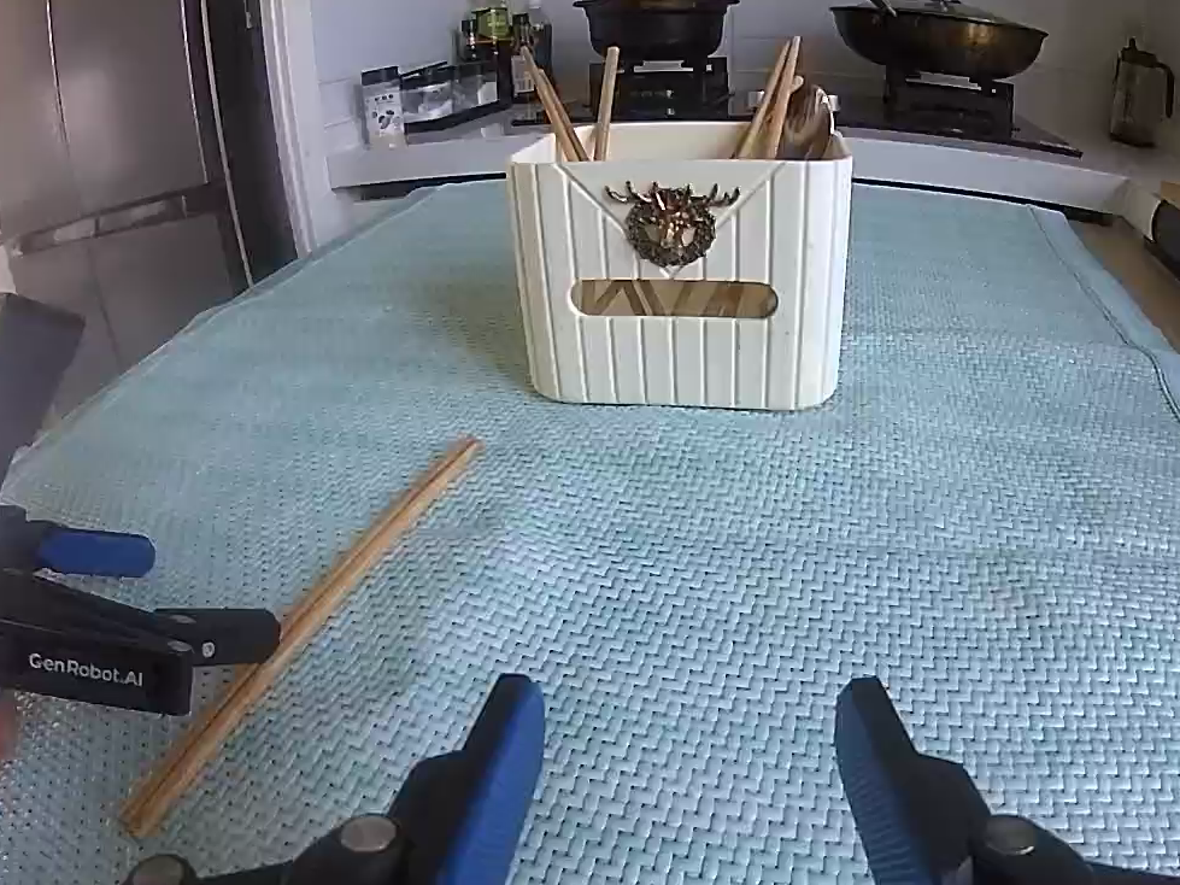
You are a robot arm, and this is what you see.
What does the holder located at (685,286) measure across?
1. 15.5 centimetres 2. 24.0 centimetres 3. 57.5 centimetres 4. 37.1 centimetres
1
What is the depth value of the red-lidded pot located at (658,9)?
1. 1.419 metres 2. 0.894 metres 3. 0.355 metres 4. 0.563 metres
2
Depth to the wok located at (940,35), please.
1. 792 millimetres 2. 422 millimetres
1
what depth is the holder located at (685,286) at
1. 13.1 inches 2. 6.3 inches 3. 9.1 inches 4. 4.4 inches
1
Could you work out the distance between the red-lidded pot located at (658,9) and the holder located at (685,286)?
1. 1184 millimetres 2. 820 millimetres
2
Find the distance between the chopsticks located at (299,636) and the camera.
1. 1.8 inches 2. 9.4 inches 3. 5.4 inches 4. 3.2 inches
2
